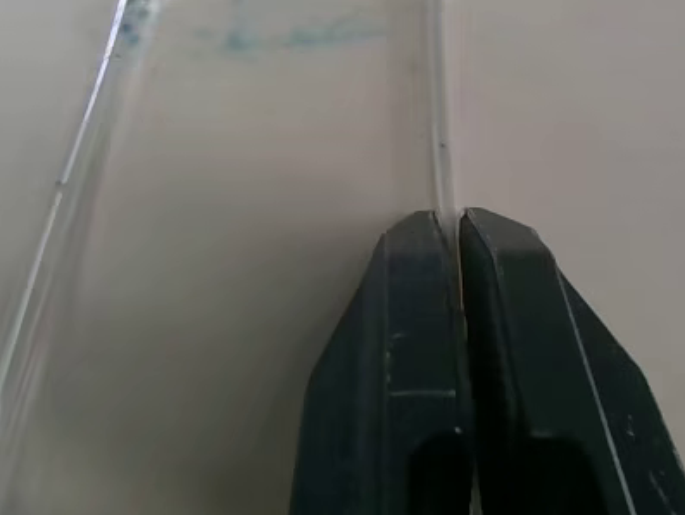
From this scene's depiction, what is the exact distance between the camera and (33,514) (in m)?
0.094

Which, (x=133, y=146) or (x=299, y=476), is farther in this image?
(x=133, y=146)

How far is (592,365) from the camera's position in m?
0.064

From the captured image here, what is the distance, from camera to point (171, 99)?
132 millimetres

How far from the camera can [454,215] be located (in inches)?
4.21

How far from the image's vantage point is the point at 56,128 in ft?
0.423

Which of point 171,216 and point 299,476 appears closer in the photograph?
point 299,476

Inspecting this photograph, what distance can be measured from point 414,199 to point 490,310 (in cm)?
4.6

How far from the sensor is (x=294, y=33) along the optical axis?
12.8 cm

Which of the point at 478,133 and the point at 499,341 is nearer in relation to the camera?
the point at 499,341

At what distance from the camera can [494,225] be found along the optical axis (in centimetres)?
8.6

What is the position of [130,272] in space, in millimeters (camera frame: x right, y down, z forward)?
(-34, 2, 111)

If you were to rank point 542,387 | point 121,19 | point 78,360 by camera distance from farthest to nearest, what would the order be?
point 121,19 > point 78,360 > point 542,387

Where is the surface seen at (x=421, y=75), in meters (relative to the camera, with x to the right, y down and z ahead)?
(0.014, -0.032, 0.118)

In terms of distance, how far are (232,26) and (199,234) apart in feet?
0.154

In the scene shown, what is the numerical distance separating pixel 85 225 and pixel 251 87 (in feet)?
0.126

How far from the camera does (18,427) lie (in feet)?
0.329

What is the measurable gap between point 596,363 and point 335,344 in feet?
0.085

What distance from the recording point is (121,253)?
11.4 centimetres

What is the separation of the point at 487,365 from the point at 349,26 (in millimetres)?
81

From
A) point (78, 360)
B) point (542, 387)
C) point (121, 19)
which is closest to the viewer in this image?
point (542, 387)

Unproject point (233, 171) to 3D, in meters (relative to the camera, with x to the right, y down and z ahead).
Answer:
(-0.019, -0.015, 0.121)
